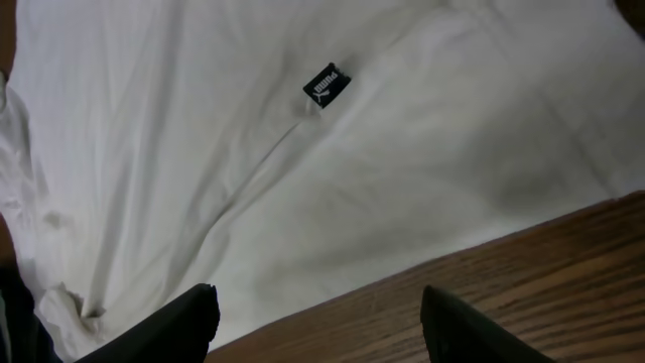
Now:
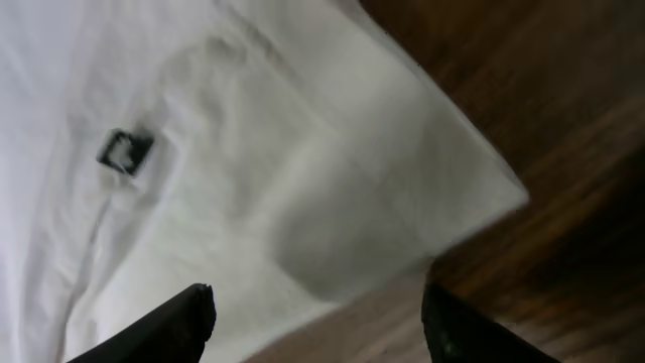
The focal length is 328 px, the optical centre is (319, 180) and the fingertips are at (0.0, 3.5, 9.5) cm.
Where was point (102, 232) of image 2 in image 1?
[275, 153]
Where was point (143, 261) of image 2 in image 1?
[294, 186]
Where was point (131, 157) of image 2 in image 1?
[329, 91]
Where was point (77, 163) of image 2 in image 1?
[275, 92]
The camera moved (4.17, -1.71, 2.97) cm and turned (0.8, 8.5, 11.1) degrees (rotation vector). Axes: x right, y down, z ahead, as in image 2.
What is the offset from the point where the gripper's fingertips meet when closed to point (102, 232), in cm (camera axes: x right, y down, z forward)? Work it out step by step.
In image 1: (275, 153)
Lens distortion: small
With the camera's turn undone = (275, 153) rotated by (-0.8, -8.5, -11.1) degrees = (220, 171)
Parallax in x = 220 − 102 = 118 px
Pixels from centre = 220 − 319 = -99 px
Depth = (focal length × move right − pixels from centre × move ahead) ÷ parallax = (328 × 4.17 − (-99) × 2.97) ÷ 118 = (1367.76 − (-294.03)) ÷ 118 = 1661.79 ÷ 118 = 14.1 cm
Right of the camera = (x − centre x) × depth ÷ focal length = (102 − 319) × 14.1 ÷ 328 = -9.3 cm
Down from the camera = (y − centre y) × depth ÷ focal length = (232 − 180) × 14.1 ÷ 328 = 2.2 cm
Offset = (right, down, depth) − fingertips = (-9.3, 2.2, 14.1) − (0.0, 3.5, 9.5) = (-9.3, -1.3, 4.6) cm
Would the fingertips close on that exact spot? no
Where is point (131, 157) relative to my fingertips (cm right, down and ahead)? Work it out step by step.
In image 1: (329, 91)
Lens distortion: small
With the camera's turn undone = (329, 91) rotated by (-0.8, -8.5, -11.1) degrees = (263, 99)
Parallax in x = 263 − 131 = 132 px
Pixels from centre = 263 − 319 = -56 px
Depth = (focal length × move right − pixels from centre × move ahead) ÷ parallax = (328 × 4.17 − (-56) × 2.97) ÷ 132 = (1367.76 − (-166.32)) ÷ 132 = 1534.08 ÷ 132 = 11.6 cm
Right of the camera = (x − centre x) × depth ÷ focal length = (131 − 319) × 11.6 ÷ 328 = -6.6 cm
Down from the camera = (y − centre y) × depth ÷ focal length = (157 − 180) × 11.6 ÷ 328 = -0.8 cm
Offset = (right, down, depth) − fingertips = (-6.6, -0.8, 11.6) − (0.0, 3.5, 9.5) = (-6.6, -4.3, 2.1) cm
Would the fingertips close on that exact spot? no
